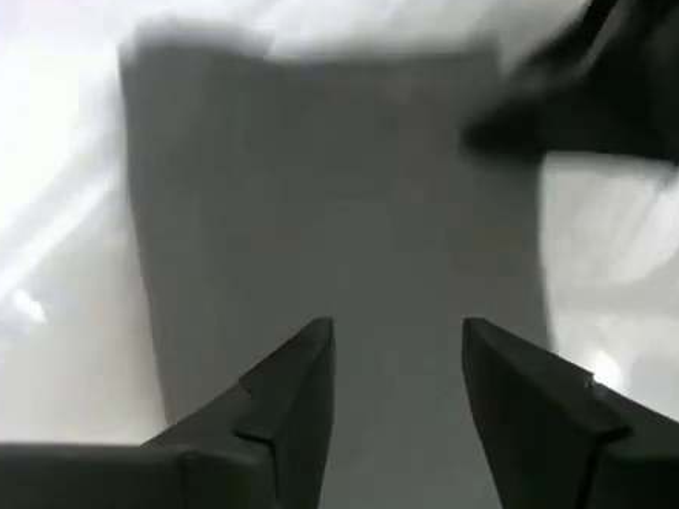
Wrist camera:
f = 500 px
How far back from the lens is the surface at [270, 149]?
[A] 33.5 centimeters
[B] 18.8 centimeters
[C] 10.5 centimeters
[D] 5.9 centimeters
[B]

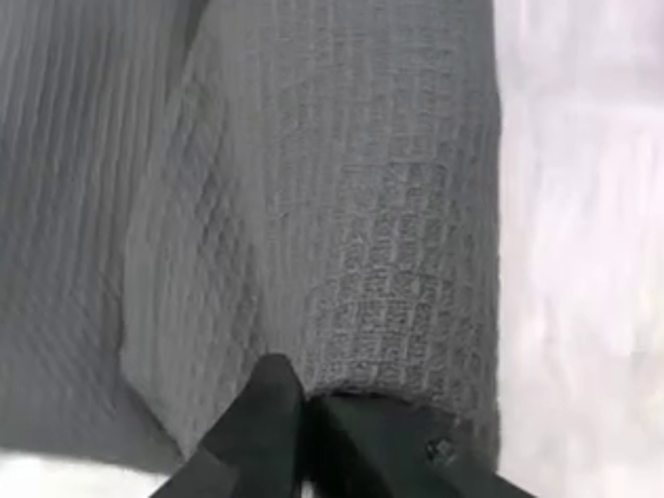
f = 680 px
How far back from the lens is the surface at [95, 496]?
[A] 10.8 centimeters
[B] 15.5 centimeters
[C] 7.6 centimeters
[B]

